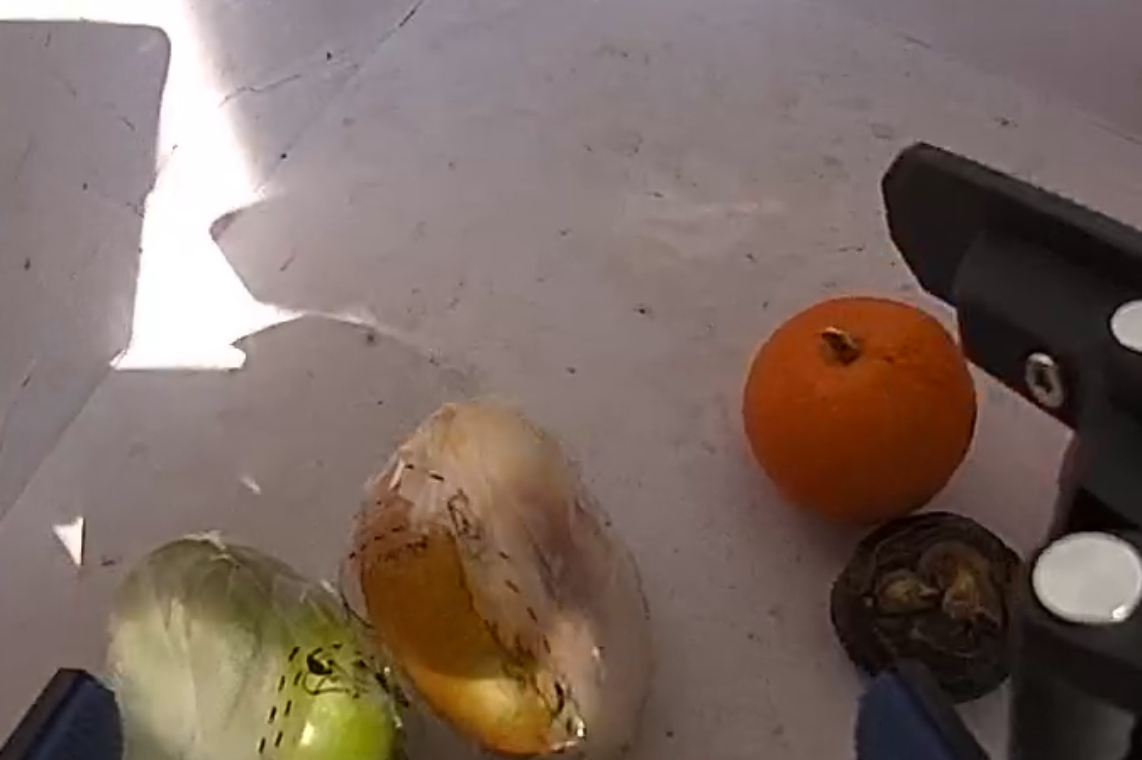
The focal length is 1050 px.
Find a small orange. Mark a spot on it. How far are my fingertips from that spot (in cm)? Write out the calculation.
Where the fingertips would meet: at (491, 679), depth ≈ 13.1 cm
Small orange: at (858, 403), depth ≈ 18.1 cm
Ahead = object depth − fingertip depth = 18.1 − 13.1 = 5.0 cm
Right of the fingertips ≈ 6.6 cm
Down from the fingertips ≈ -3.5 cm
Distance = √(ahead² + right² + down²) = √(5.0² + 6.6² + (-3.5)²) = 9.0 cm
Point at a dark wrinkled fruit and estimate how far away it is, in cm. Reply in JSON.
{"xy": [924, 588], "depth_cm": 17.4}
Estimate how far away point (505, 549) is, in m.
0.15
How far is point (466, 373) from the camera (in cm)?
23.2
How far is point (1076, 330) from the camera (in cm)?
8.5
